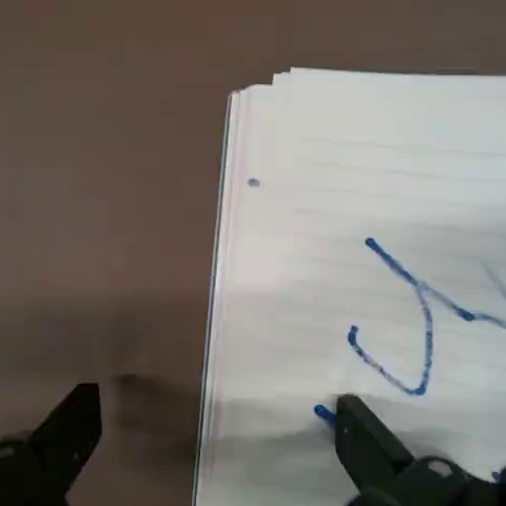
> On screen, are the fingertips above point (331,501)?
Yes.
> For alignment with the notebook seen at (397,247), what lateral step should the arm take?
It's 59mm to the right.
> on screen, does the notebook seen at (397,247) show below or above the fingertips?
In the 2D image, the notebook seen at (397,247) is above the fingertips.
